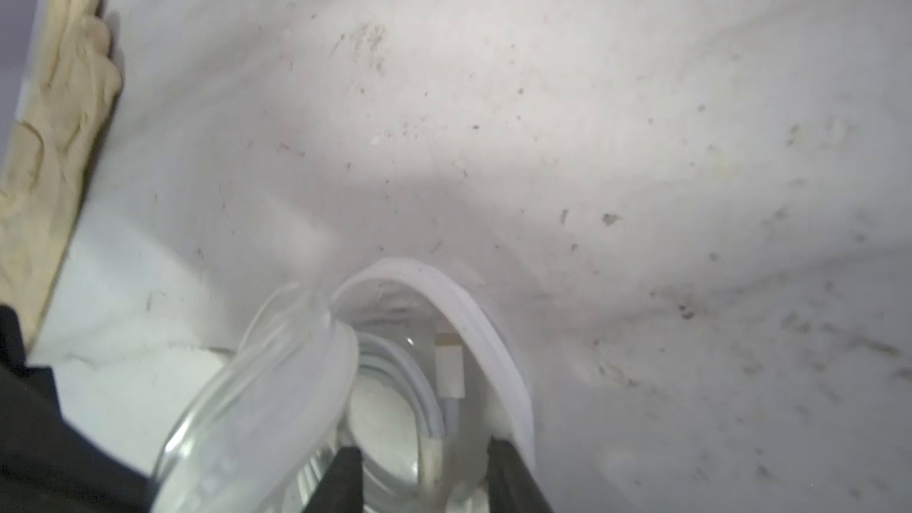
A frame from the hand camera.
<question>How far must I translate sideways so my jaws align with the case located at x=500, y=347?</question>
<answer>right: 0.021 m</answer>
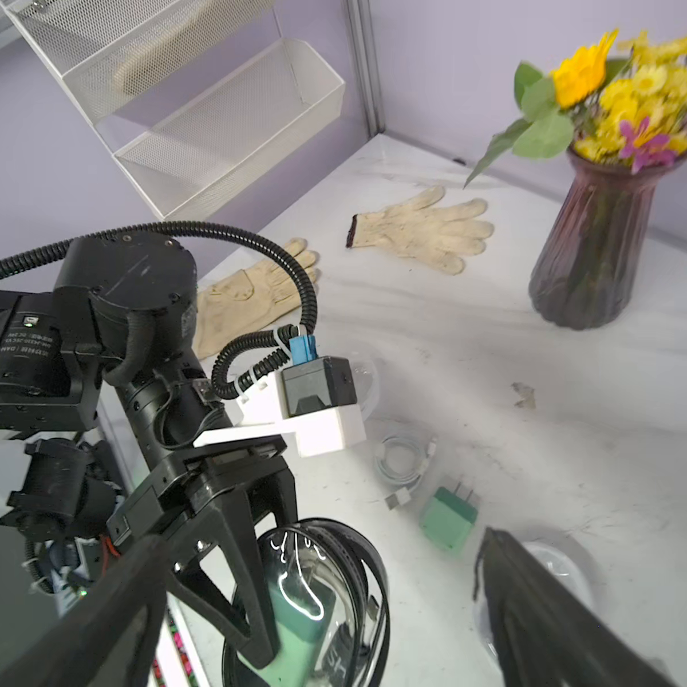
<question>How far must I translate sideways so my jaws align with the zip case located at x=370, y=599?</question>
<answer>right: 0.026 m</answer>
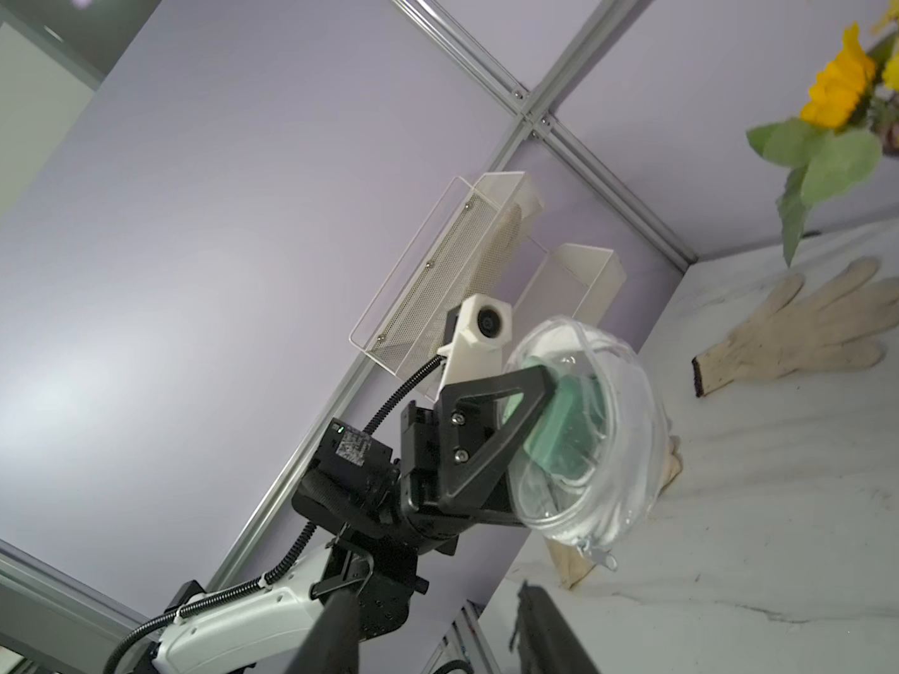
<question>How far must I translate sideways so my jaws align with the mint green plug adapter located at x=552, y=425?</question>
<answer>right: 0.052 m</answer>
